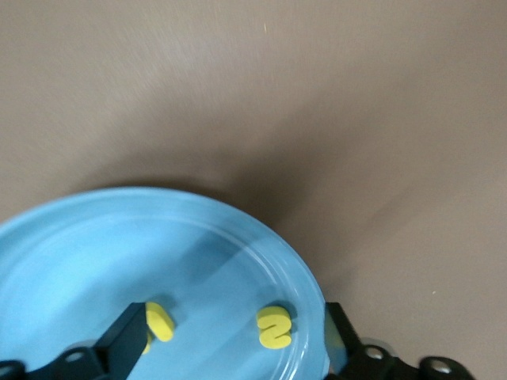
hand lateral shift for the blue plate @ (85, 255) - 7.7 cm left.
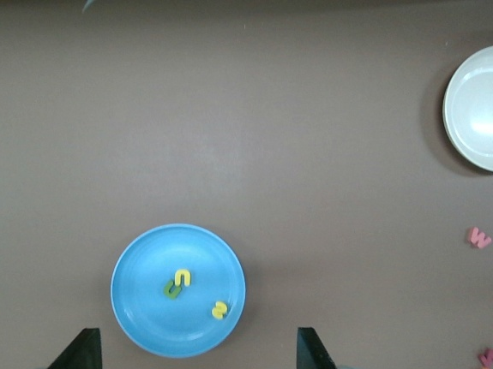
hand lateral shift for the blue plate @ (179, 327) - 5.4 cm left.
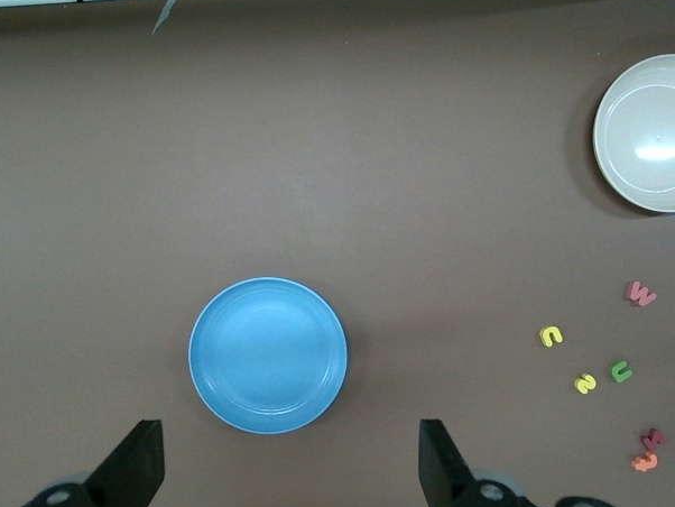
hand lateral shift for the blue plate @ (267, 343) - 5.8 cm left.
